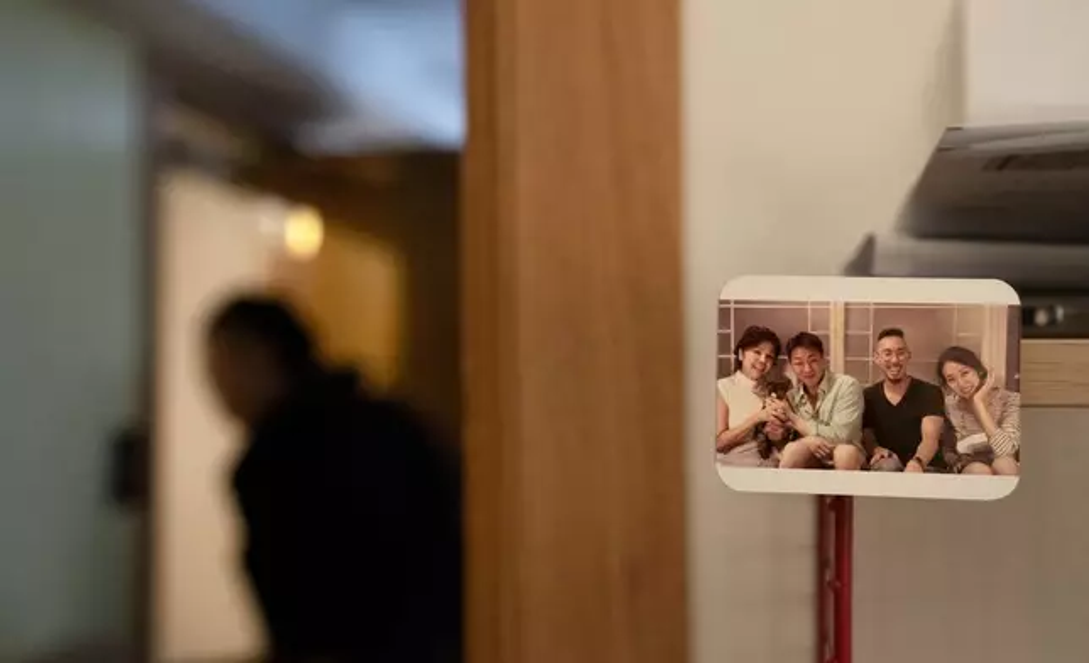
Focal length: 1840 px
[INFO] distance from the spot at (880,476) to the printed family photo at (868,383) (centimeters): 3.4
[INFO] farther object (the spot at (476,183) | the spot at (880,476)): spot at (476,183)
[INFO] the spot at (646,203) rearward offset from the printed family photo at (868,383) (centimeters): 24.5
